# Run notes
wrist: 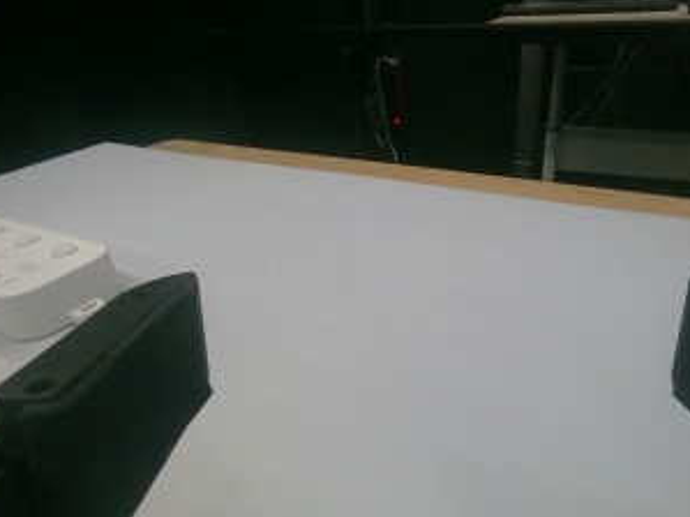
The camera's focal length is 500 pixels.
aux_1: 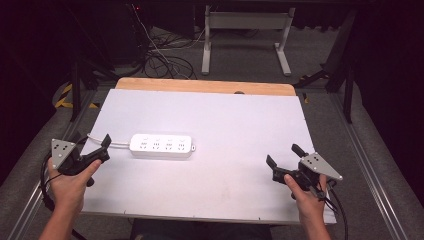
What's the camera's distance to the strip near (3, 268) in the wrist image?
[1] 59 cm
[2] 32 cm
[2]
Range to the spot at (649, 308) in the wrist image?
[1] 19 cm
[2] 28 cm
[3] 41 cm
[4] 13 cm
[2]
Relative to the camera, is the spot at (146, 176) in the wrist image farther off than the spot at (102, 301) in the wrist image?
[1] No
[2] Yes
[2]
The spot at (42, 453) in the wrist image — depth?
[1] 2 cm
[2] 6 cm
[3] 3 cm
[2]
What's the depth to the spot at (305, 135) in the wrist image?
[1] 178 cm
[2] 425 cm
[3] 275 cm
[1]
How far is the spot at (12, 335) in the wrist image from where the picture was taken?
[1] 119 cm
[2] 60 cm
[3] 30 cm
[3]
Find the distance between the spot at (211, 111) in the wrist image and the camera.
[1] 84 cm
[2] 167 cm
[2]
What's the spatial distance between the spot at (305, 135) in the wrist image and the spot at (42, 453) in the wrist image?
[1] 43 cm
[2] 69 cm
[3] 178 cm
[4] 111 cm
[3]
